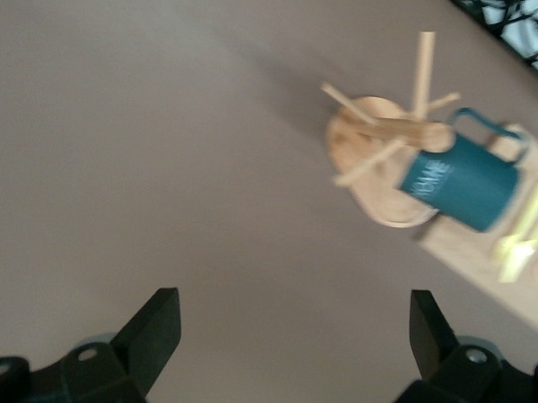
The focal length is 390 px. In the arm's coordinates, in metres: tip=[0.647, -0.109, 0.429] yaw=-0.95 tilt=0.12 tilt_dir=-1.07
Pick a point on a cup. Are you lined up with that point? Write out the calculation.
Cup: pixel (461, 184)
Where the gripper would land: (277, 178)
Offset right in the picture ≈ 0.159 m
Offset up in the picture ≈ 0.023 m
Picture right, in the arm's axes = (cos(yaw), sin(yaw)) = (cos(-0.95), sin(-0.95)) = (0.582, -0.813)
Picture up, in the arm's axes = (-sin(yaw), cos(yaw)) = (0.813, 0.582)
Move = offset right · picture right + offset up · picture up = 0.159 · (0.582, -0.813) + 0.023 · (0.813, 0.582) = (0.111, -0.116) m
Target = tip + move = (0.647, -0.109) + (0.111, -0.116) = (0.758, -0.225) m
Length of the move = √(0.111² + (-0.116)²) = 0.161 m
Lined up (within 0.02 m)? 0.161 ≥ 0.02, so no
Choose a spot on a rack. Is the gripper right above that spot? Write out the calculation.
Rack: pixel (382, 156)
Where the gripper would land: (277, 178)
Offset right in the picture ≈ 0.103 m
Offset up in the picture ≈ 0.046 m
Picture right, in the arm's axes = (cos(yaw), sin(yaw)) = (cos(-0.95), sin(-0.95)) = (0.582, -0.813)
Picture up, in the arm's axes = (-sin(yaw), cos(yaw)) = (0.813, 0.582)
Move = offset right · picture right + offset up · picture up = 0.103 · (0.582, -0.813) + 0.046 · (0.813, 0.582) = (0.097, -0.057) m
Target = tip + move = (0.647, -0.109) + (0.097, -0.057) = (0.744, -0.166) m
Length of the move = √(0.097² + (-0.057)²) = 0.113 m
Lined up (within 0.02 m)? 0.113 ≥ 0.02, so no
